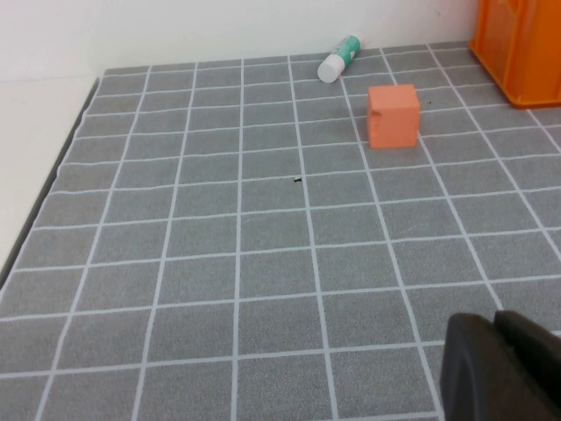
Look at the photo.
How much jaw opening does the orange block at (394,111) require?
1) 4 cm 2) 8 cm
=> 1)
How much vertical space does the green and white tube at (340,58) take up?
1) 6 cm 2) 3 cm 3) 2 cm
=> 3)
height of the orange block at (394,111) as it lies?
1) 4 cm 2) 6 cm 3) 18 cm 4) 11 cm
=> 1)
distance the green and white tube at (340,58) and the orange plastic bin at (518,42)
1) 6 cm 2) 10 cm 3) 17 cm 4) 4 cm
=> 3)
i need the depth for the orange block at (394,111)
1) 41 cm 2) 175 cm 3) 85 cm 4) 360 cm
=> 1)
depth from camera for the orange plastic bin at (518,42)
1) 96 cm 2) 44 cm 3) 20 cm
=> 2)
